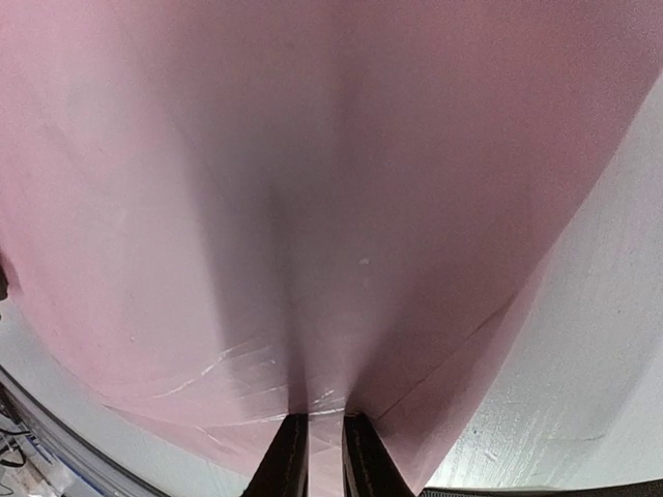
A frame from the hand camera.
TCP to the pink paper at column 277, row 207 along tool axis (cm):
0.9
jaw alignment to the pink paper at column 277, row 207 (cm; use signs: + is right and up):
[-1.2, 6.3]
